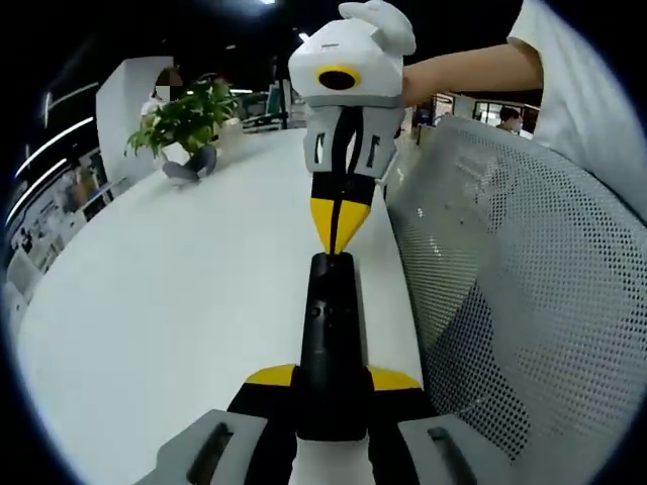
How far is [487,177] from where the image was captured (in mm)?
143

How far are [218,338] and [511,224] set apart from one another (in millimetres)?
239

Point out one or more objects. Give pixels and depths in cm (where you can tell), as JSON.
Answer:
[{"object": "white bench", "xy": [152, 303]}, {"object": "potted plant", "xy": [187, 125], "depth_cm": 39.9}, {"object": "black remote", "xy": [332, 344], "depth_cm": 11.7}]

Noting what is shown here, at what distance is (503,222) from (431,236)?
0.08 metres

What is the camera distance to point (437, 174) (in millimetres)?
209

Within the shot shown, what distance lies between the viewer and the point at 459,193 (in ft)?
0.56

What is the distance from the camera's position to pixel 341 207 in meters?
0.18

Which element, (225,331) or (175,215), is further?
(175,215)

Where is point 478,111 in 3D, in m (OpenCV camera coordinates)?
(3.747, -3.873, 3.547)

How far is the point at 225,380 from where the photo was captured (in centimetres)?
11.7

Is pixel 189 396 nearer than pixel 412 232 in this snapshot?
Yes

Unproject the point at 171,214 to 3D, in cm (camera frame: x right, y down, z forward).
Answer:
(-31.8, -9.0, 32.1)

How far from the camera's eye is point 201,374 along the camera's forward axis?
0.387 feet

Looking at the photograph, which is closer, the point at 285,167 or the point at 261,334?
the point at 261,334

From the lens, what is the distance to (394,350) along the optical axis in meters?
0.14

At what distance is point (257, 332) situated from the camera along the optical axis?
150 mm

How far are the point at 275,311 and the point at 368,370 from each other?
93 mm

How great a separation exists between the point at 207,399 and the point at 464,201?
262 millimetres
